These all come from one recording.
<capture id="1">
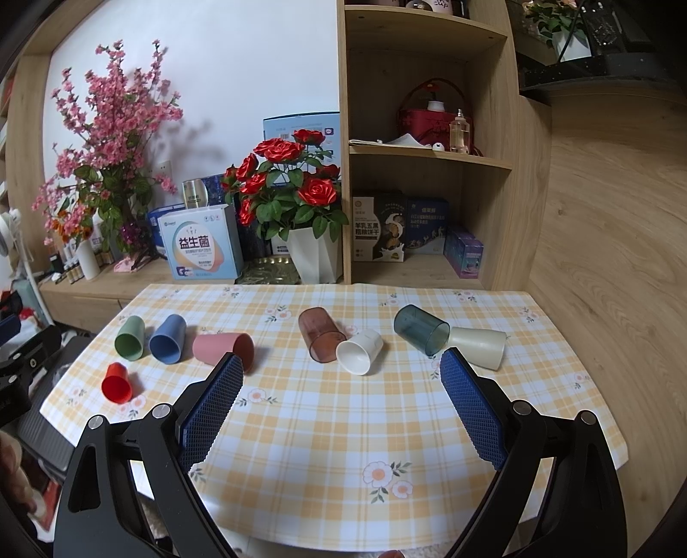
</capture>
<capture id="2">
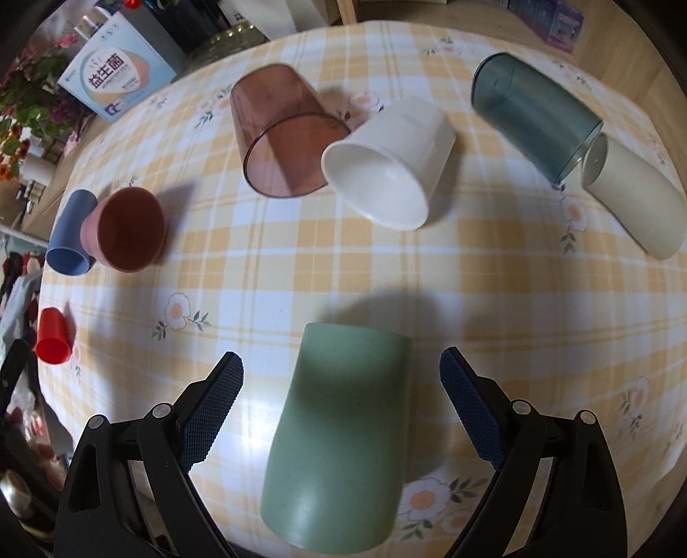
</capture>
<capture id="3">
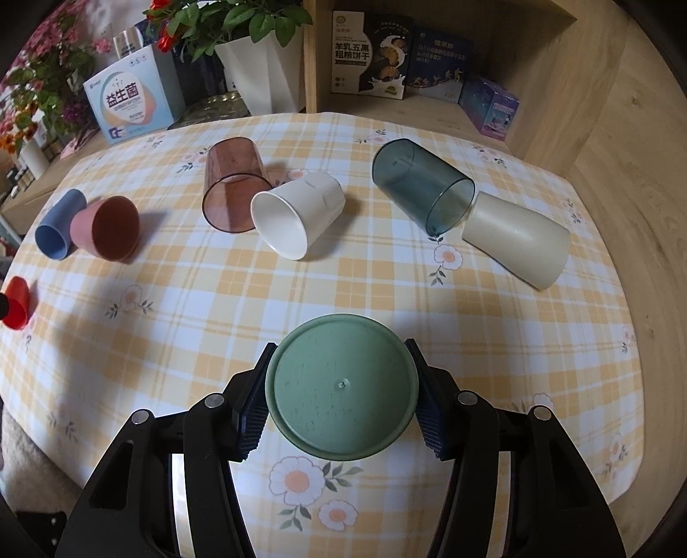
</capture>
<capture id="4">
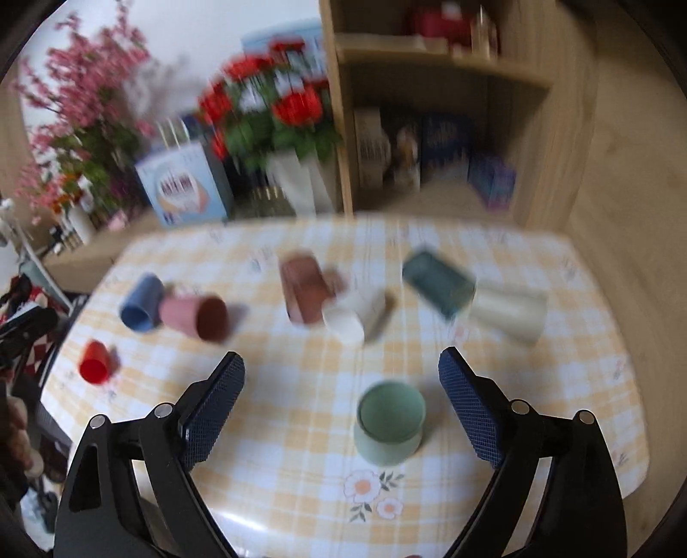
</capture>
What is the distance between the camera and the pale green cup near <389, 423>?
17.1 centimeters

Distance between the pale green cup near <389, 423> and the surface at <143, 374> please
38.3 centimeters

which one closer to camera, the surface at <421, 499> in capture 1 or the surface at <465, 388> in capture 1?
the surface at <465, 388> in capture 1

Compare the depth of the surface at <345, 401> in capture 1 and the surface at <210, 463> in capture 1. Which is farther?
the surface at <345, 401> in capture 1

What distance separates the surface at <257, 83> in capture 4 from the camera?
31.9 centimeters

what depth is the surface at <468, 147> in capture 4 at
63.1 centimeters

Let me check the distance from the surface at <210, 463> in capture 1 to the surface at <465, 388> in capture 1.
35.8 centimeters

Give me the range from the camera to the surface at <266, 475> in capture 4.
22.7 centimeters

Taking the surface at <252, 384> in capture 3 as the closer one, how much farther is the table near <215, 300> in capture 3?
12.5 centimeters

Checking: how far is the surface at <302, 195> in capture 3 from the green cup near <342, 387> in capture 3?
15.5 centimeters

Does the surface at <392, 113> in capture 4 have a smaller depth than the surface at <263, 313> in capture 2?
no

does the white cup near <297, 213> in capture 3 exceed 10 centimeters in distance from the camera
yes

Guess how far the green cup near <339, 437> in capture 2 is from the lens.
9.0 centimeters

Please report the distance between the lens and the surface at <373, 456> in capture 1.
29.7 centimeters

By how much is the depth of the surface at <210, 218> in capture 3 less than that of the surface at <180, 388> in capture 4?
8.9 centimeters

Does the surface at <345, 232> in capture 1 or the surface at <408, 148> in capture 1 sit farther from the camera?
the surface at <345, 232> in capture 1

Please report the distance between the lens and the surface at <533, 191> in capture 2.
14.6 centimeters

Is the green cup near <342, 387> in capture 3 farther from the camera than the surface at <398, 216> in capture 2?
no

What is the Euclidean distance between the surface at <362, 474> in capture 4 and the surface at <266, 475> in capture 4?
10.4 centimeters

